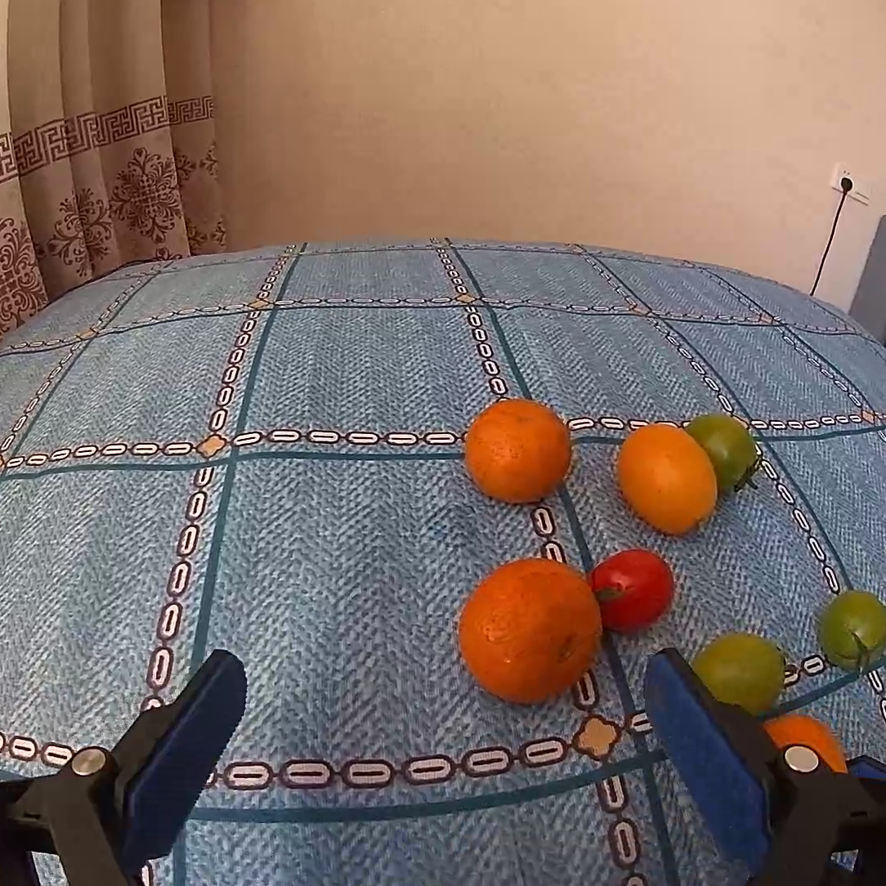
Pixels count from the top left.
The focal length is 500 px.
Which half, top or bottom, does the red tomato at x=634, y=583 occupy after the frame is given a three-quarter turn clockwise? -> Top
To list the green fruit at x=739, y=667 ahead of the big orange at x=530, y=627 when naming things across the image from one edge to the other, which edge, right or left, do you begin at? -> Right
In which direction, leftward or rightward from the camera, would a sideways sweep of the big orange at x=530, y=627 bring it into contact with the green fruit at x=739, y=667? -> Rightward
